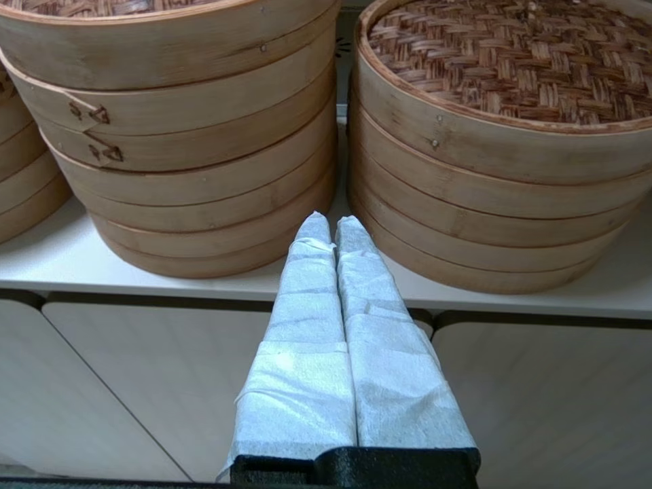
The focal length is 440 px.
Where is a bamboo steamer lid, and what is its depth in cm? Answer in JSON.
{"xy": [116, 45], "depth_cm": 25.8}
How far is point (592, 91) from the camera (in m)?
0.305
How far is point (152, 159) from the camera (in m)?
0.324
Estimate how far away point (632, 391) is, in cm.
49.6
